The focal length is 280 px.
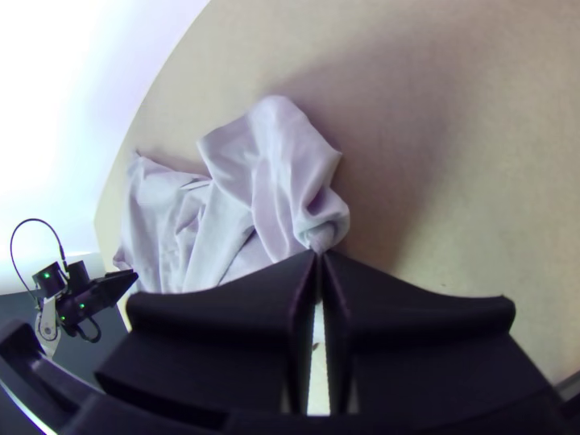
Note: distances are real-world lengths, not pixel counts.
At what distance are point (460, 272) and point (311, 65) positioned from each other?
0.224 metres

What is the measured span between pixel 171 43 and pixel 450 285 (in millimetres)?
522

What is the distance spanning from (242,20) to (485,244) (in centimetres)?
35.7

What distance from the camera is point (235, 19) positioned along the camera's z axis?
0.286 m

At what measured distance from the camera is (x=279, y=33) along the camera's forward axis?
0.249 metres

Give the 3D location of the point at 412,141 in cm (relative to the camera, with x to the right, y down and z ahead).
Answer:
(9.3, -5.7, 18.9)

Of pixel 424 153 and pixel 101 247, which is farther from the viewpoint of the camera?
pixel 101 247

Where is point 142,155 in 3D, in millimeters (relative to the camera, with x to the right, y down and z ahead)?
(-284, -108, 468)

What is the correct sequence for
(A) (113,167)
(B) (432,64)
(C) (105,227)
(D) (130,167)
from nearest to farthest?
(B) (432,64) < (D) (130,167) < (A) (113,167) < (C) (105,227)

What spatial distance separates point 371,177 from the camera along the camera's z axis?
8.44 inches

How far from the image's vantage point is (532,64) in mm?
118

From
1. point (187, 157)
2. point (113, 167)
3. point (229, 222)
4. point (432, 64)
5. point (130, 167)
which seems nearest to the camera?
point (432, 64)

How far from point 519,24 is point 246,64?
28.1 cm

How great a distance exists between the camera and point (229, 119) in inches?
12.02

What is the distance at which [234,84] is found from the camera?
29.6 centimetres

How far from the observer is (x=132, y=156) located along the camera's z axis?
1.640 feet

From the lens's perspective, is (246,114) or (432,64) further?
(246,114)

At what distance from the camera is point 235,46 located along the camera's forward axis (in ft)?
0.950

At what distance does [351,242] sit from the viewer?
23.4cm

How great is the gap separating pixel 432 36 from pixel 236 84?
22.0cm

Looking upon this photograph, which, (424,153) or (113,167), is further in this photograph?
(113,167)

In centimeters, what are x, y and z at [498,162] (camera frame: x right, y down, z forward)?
(14.6, -3.5, 15.2)

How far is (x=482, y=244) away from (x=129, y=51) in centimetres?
54.8
